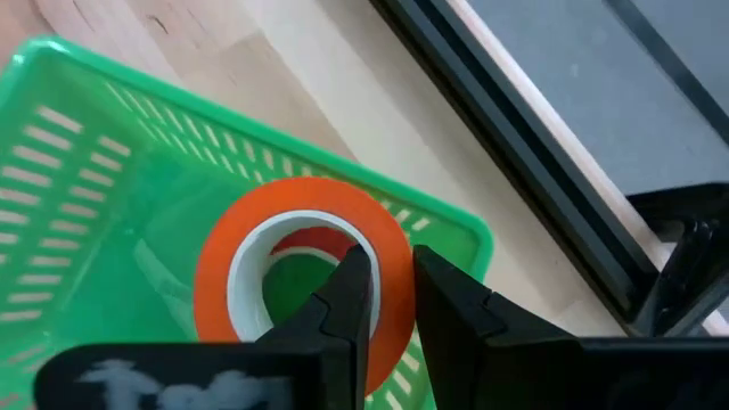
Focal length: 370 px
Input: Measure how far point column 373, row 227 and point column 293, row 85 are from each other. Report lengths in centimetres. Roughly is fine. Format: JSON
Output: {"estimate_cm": 10}
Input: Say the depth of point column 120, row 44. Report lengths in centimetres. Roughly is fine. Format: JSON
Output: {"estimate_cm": 17}
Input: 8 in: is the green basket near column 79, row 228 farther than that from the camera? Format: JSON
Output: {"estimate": false}
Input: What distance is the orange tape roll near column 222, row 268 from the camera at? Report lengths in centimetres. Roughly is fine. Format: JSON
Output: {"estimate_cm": 11}
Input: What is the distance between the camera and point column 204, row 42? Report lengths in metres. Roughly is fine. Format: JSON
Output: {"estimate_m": 0.17}
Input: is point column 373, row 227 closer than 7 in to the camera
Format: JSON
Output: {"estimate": true}
